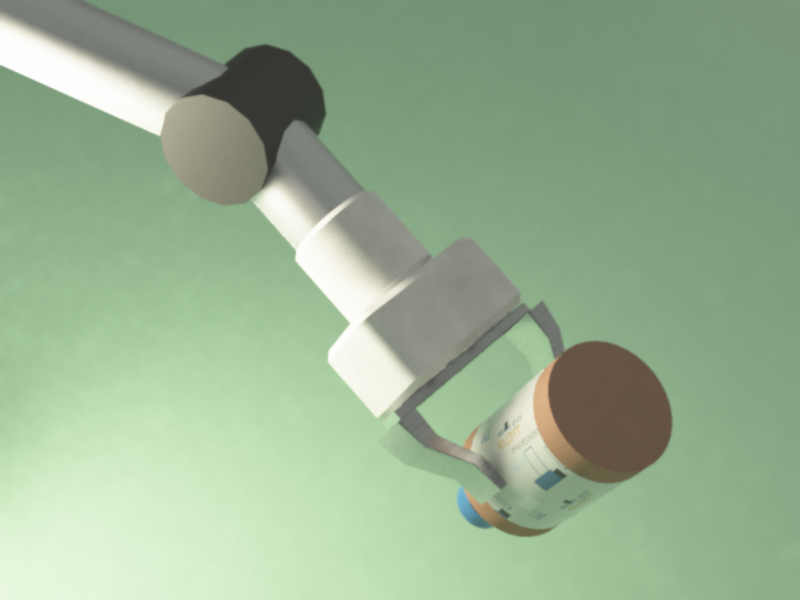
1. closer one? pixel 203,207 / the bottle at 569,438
the bottle at 569,438
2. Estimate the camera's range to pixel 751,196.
143.6 centimetres
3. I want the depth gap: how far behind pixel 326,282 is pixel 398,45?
94.0 centimetres
